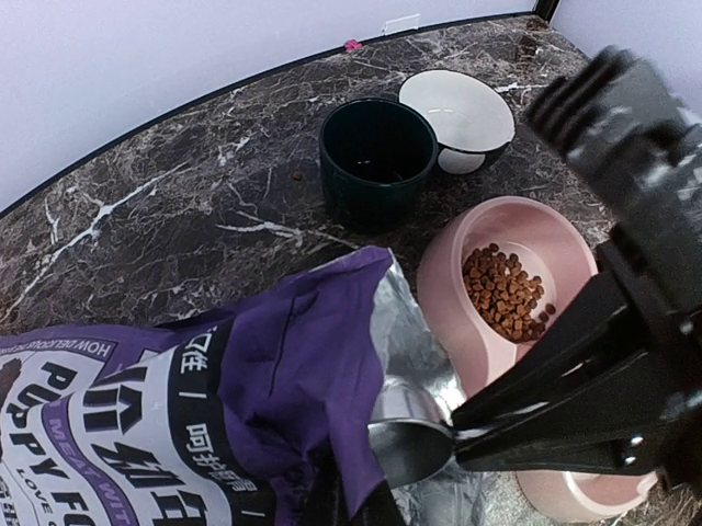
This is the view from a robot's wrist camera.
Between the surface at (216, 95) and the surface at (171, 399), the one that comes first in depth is the surface at (171, 399).
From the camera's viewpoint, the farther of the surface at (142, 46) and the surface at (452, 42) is the surface at (452, 42).
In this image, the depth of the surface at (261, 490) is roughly 0.101 m.
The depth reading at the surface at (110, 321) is 0.289 m.
